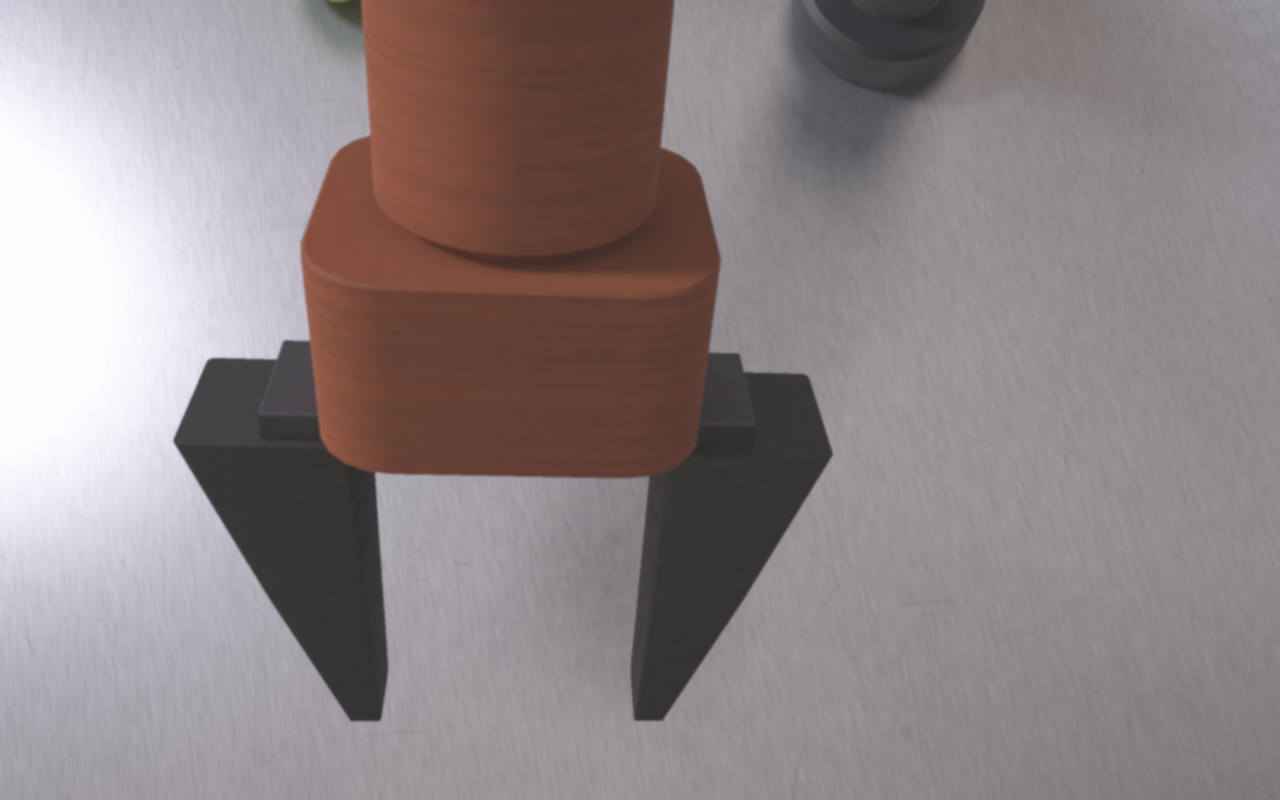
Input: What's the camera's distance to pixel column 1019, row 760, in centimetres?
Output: Maybe 54.5 centimetres.
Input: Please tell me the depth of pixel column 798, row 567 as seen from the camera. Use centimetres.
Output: 56.7 centimetres or so.
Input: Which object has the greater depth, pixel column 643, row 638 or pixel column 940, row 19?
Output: Pixel column 940, row 19, by depth.
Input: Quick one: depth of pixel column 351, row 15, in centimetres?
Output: About 63.8 centimetres from the camera.
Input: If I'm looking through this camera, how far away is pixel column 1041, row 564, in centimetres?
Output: Pixel column 1041, row 564 sits about 56.6 centimetres away.
